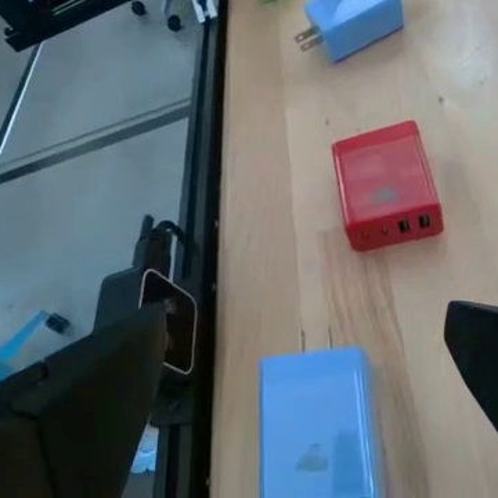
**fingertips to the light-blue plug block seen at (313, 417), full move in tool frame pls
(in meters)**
Shift 0.007 m right, 0.068 m down and 0.045 m forward.

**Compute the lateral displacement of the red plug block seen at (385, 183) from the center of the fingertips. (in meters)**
Estimate: 0.046 m right.

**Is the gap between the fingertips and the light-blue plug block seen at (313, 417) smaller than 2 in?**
no

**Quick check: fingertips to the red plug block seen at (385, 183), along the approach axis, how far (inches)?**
4.7 in along the approach axis.

